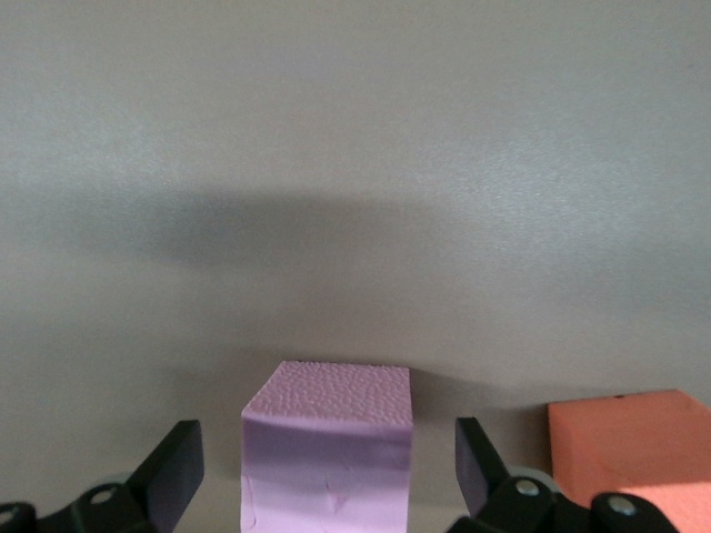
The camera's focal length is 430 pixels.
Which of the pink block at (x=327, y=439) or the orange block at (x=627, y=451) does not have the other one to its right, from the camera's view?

The orange block.

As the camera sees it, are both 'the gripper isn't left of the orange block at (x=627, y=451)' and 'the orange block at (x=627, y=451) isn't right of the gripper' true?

No.

